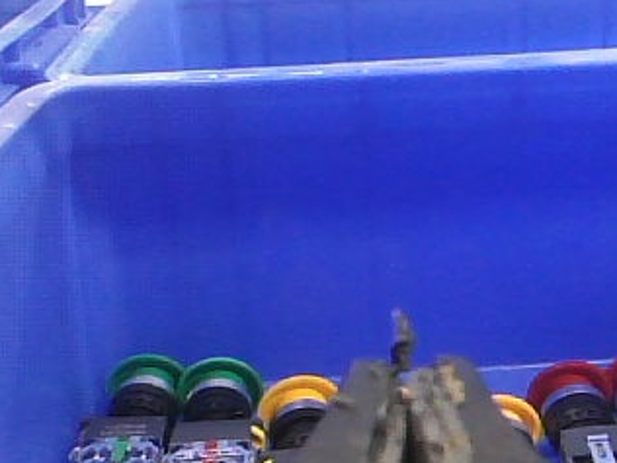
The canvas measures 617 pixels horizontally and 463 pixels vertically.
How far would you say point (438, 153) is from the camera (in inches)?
16.87

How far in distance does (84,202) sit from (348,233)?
0.385 ft

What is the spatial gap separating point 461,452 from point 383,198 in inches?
13.57

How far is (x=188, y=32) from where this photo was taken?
2.413ft

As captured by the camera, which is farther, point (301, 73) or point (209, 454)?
point (301, 73)

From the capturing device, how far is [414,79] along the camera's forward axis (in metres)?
0.415

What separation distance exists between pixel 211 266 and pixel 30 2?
0.366 metres

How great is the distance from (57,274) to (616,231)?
0.823 ft

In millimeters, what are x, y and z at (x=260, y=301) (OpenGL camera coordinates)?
(-22, -33, -460)

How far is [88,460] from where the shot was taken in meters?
0.395

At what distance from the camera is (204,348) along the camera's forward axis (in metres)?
0.469

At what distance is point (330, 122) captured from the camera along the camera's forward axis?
0.424 metres

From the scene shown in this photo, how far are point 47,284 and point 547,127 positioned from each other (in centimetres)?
22.2

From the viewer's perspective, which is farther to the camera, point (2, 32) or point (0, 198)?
point (2, 32)

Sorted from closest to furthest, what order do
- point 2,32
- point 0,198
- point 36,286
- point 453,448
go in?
point 453,448 → point 0,198 → point 36,286 → point 2,32

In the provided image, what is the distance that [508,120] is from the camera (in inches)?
16.59

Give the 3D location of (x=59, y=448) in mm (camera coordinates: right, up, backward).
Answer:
(-97, -85, -393)

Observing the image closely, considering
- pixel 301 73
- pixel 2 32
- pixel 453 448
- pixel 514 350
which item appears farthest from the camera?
pixel 2 32

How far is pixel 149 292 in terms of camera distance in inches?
17.94

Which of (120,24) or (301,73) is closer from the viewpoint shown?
(301,73)

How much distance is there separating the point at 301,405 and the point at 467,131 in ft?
0.460

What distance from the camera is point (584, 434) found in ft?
1.231

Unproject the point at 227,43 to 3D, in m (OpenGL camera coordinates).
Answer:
(-0.062, 0.144, -0.739)
